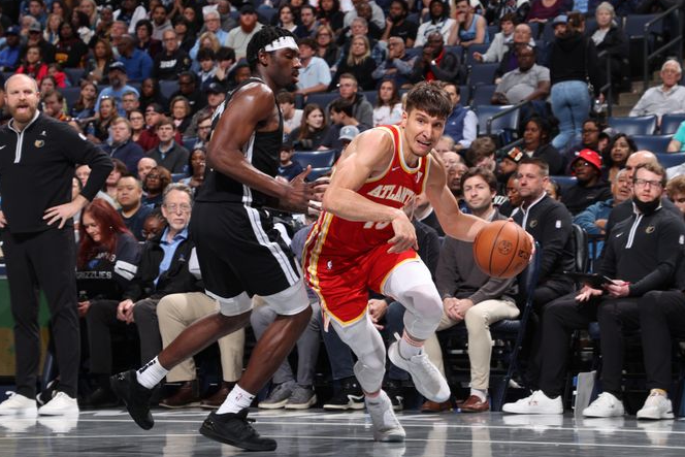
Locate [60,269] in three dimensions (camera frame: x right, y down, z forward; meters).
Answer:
(-1.73, 0.25, 7.62)

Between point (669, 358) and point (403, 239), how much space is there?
2910 millimetres

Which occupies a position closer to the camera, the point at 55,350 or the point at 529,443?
the point at 529,443

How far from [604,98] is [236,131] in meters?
8.18

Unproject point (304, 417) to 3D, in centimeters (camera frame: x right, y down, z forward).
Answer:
(-23, 117, 772)

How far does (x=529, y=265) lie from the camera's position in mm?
8207

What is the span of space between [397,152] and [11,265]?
3.13 meters

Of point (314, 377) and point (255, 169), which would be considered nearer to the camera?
point (255, 169)

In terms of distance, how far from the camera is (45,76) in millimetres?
16484

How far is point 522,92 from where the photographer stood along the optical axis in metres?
12.7

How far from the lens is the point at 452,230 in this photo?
6.13m

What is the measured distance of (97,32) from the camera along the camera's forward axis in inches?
717

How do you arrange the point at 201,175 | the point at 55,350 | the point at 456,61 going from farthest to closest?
the point at 456,61 > the point at 201,175 > the point at 55,350

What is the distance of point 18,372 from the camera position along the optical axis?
7.80 meters

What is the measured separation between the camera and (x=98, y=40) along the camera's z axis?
57.3 feet

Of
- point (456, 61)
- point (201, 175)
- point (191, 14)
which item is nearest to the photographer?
point (201, 175)

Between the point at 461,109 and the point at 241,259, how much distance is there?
6.98m

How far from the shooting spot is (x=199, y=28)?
56.9ft

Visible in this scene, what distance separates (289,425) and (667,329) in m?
2.39

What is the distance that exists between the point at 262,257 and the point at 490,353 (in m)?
2.88

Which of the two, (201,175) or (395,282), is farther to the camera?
(201,175)

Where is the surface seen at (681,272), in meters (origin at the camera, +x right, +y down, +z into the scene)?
(2.13, 0.28, 7.77)

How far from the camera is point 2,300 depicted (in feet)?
29.5
